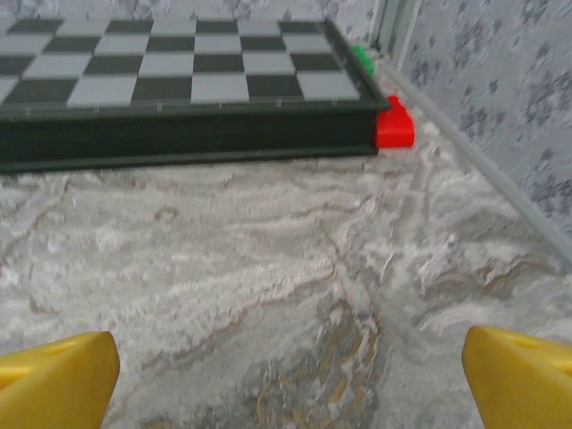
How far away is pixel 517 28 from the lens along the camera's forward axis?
0.31 meters

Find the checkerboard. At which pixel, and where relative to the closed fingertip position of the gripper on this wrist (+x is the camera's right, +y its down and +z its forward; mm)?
(179, 79), offset (-81, -135, 164)

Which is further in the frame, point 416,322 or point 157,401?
point 416,322

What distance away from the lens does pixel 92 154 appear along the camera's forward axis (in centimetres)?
23.6

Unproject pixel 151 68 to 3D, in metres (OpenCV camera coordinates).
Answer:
(-0.104, -0.113, 0.267)

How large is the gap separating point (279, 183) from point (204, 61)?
0.408 feet

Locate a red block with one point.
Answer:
(393,126)

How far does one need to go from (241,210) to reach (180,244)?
0.04 m

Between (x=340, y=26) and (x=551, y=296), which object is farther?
(x=340, y=26)

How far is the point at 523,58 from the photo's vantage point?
0.31m

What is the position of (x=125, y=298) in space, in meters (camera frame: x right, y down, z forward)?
(-0.083, 0.043, 0.178)

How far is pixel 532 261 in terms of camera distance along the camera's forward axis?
0.21m

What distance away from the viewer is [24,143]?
8.78 inches

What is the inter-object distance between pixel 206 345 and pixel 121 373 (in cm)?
3.8

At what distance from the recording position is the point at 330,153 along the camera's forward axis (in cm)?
26.4

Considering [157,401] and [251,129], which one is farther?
[251,129]

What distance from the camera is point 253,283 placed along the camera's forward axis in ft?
0.62

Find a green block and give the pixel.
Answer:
(361, 57)

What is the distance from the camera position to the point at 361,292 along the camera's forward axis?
189 millimetres

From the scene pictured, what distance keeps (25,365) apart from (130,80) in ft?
0.75
